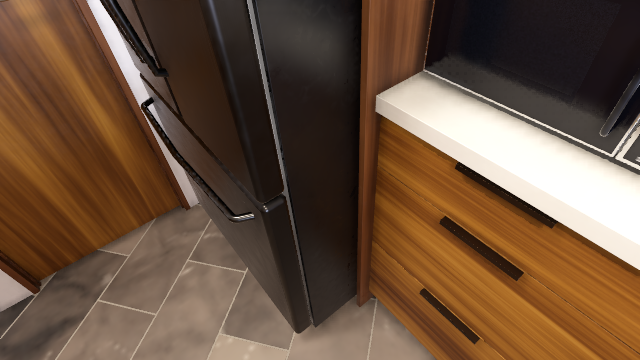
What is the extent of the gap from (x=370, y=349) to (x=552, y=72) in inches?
43.20

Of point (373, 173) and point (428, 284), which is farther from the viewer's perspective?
point (428, 284)

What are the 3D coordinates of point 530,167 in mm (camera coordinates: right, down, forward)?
(333, -20, 568)

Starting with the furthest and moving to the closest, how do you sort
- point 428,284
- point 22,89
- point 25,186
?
point 25,186 → point 22,89 → point 428,284

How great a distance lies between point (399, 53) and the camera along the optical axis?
2.342ft

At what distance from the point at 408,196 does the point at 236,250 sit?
2.895 ft

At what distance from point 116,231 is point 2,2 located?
1.00 m

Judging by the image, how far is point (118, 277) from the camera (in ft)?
5.19

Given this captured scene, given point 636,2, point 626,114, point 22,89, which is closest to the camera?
point 636,2

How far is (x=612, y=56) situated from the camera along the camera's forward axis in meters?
0.49

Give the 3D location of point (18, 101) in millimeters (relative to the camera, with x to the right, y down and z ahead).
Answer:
(-998, -260, 1188)

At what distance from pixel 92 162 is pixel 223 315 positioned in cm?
81.2

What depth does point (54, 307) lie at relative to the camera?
1.50 metres

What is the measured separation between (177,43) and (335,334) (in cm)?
112.8

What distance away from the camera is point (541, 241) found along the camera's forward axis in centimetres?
60.3

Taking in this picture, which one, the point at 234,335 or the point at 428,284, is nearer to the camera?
the point at 428,284

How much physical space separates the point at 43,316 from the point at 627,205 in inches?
75.65

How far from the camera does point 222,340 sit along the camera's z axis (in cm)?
136.2

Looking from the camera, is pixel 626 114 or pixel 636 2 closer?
pixel 636 2

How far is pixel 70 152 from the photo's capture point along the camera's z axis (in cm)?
137.6

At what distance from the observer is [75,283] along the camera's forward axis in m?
1.58

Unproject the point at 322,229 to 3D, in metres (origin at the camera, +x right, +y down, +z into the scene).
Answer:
(0.007, 0.135, 0.977)

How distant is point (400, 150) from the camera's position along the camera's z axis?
31.01 inches
